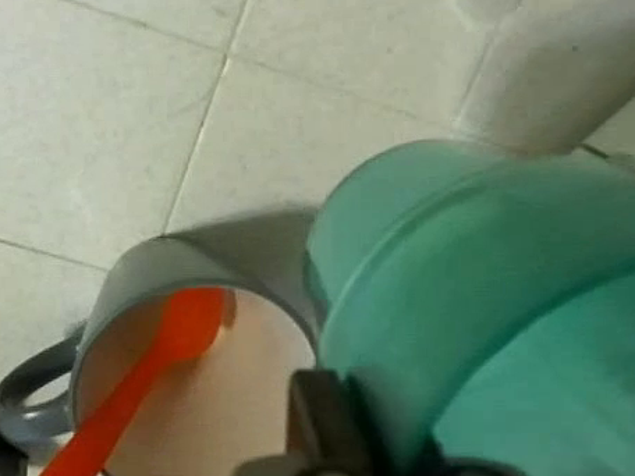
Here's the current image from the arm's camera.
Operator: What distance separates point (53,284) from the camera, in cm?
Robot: 45.5cm.
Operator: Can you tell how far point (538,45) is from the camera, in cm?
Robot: 47.7cm.
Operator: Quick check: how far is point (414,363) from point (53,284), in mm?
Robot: 335mm.
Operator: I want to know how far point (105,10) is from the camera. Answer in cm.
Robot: 42.1cm.
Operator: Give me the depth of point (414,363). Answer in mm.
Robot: 147mm.
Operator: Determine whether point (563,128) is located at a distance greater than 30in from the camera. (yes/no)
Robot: No.
